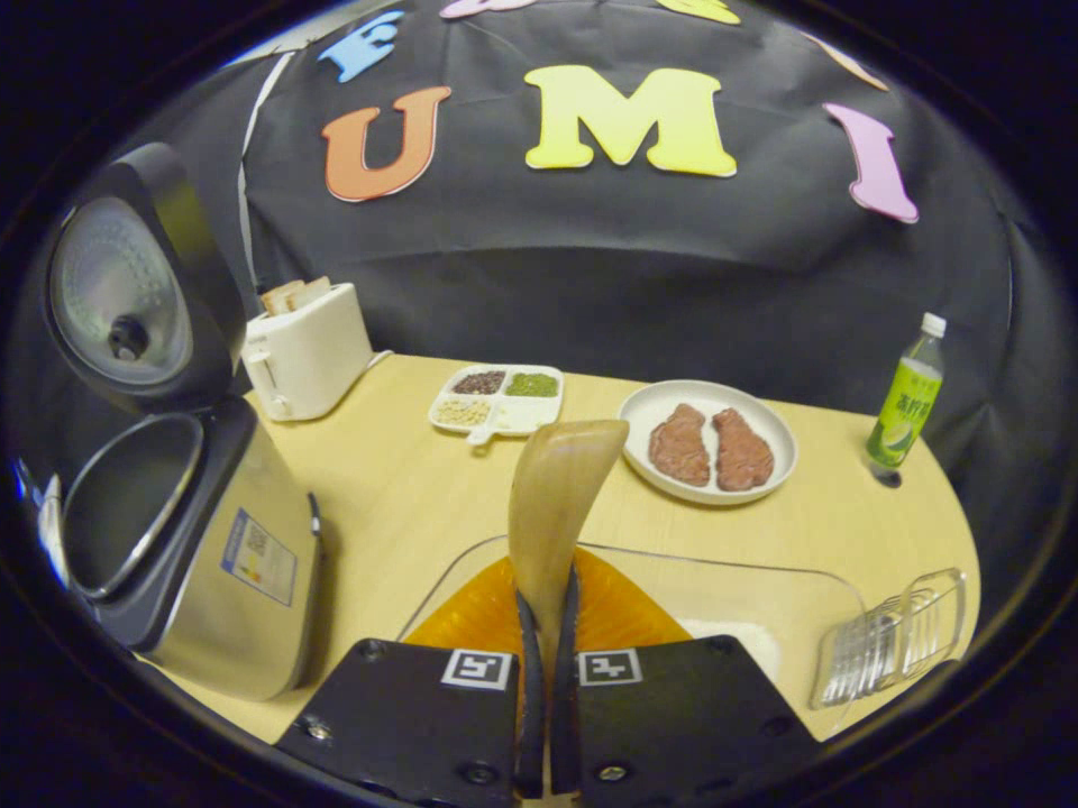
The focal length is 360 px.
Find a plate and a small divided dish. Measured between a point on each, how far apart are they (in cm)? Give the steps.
Plate: pixel (652, 402), depth ≈ 43.0 cm
Small divided dish: pixel (518, 413), depth ≈ 43.5 cm
Difference in the image plane ≈ 16.5 cm
Depth difference = 43.5 − 43.0 = 0.5 cm
Straight-line distance = √(difference in the image plane² + depth difference²) = √(16.5² + 0.5²) = 16.5 cm
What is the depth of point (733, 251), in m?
0.46
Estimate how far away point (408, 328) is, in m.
0.68
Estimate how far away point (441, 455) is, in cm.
38.9
